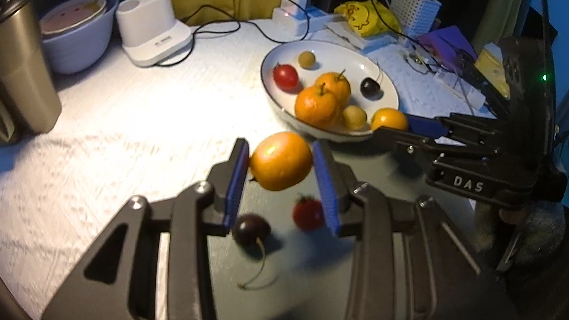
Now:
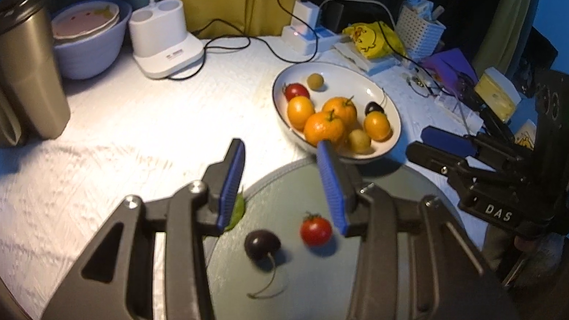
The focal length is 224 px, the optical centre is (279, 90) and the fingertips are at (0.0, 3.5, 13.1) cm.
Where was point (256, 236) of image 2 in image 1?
[244, 220]
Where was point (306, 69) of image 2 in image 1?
[297, 47]
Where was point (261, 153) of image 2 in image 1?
[251, 134]
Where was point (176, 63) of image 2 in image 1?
[164, 50]
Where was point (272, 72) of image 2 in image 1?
[262, 52]
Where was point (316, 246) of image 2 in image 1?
[309, 231]
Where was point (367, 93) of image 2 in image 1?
[361, 69]
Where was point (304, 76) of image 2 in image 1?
[295, 55]
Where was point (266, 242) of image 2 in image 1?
[255, 226]
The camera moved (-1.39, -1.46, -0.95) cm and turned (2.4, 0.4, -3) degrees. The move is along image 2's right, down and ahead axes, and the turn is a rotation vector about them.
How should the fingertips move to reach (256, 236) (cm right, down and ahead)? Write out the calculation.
In image 1: (244, 220)
Lens distortion: too large to triangulate
Estimated depth ≈ 14.0 cm
Right of the camera ≈ -1.7 cm
Down from the camera ≈ 10.8 cm
Offset = (right, down, depth) − fingertips = (-1.7, 10.8, 14.0) − (0.0, 3.5, 13.1) = (-1.7, 7.3, 0.9) cm
Would closing now pinch that exact spot? no
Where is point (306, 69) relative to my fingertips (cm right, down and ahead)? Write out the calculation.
In image 1: (297, 47)
Lens distortion: small
With the camera's turn undone = (297, 47) rotated by (-2.4, -0.4, 3) degrees = (297, 58)
Shift in y = 58 − 69 = -11 px
Pixels from centre = 58 − 90 = -32 px
Depth = (focal length × move down − pixels from centre × move ahead) ÷ shift = (224 × (-1.46) − (-32) × (-0.95)) ÷ (-11) = (-327.04 − 30.4) ÷ (-11) = -357.44 ÷ (-11) = 32.5 cm
Right of the camera = (x − centre x) × depth ÷ focal length = (306 − 279) × 32.5 ÷ 224 = 3.9 cm
Down from the camera = (y − centre y) × depth ÷ focal length = (69 − 90) × 32.5 ÷ 224 = -3.0 cm
Offset = (right, down, depth) − fingertips = (3.9, -3.0, 32.5) − (0.0, 3.5, 13.1) = (3.9, -6.5, 19.4) cm
Would closing now pinch that exact spot? no
